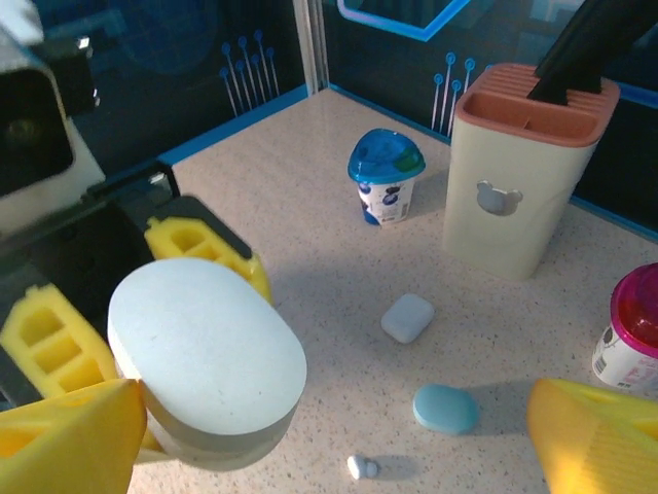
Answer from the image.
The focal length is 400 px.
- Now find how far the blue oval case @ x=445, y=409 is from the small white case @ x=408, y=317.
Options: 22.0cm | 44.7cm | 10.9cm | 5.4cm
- 10.9cm
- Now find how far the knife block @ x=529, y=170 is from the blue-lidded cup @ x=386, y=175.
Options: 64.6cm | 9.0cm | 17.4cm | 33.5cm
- 17.4cm
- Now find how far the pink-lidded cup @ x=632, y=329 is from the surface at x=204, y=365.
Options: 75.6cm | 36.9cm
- 36.9cm
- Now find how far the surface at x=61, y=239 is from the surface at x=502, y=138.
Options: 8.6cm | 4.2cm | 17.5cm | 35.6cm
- 35.6cm
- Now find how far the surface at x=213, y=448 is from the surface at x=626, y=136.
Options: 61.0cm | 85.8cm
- 61.0cm
